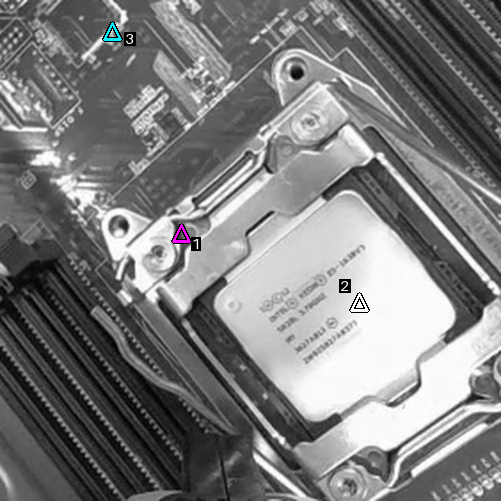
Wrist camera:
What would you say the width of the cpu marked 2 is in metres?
It's about 0.043 metres across.

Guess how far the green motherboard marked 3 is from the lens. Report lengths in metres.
Approximately 0.172 metres.

